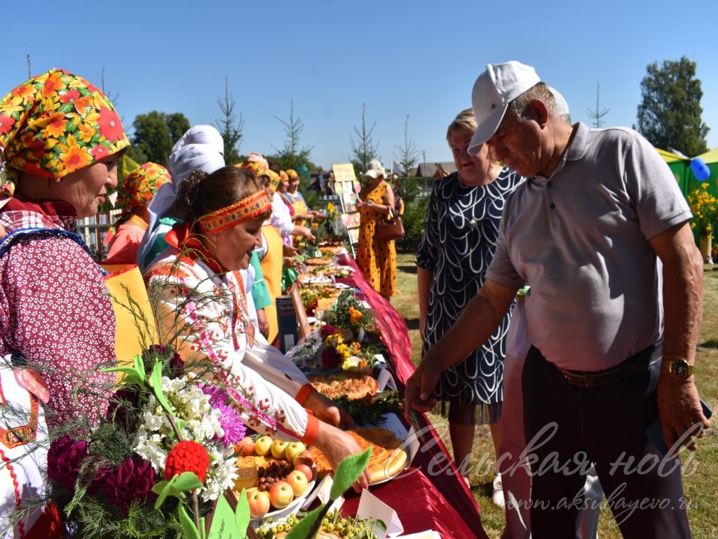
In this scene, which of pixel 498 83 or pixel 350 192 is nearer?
pixel 498 83

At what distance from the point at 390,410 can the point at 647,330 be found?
0.94 meters

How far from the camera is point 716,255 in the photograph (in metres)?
11.8

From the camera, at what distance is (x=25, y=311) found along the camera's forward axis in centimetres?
106

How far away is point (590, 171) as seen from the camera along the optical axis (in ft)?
5.28

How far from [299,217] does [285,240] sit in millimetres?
1861

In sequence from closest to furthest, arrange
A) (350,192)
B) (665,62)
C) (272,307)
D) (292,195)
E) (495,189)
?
(495,189), (272,307), (292,195), (350,192), (665,62)

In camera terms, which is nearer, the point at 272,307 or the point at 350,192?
the point at 272,307

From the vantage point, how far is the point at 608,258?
159 cm

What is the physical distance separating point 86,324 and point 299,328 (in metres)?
2.01

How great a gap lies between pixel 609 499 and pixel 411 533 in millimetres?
655

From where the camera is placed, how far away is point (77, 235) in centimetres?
118

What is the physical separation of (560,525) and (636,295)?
81cm

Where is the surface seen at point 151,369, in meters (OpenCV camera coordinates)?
(-0.32, 0.15, 0.86)

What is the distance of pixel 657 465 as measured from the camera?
1.55 meters

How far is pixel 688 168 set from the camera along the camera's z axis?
13.4m

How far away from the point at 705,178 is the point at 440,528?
44.8ft

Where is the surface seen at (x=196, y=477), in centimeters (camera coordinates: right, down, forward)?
(-19, 24, 66)

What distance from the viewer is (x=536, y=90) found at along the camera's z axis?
66.0 inches

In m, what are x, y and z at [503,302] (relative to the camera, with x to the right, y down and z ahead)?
(0.51, 0.12, 1.99)

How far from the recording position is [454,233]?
8.87ft

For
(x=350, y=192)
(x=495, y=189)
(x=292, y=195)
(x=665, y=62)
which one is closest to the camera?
(x=495, y=189)
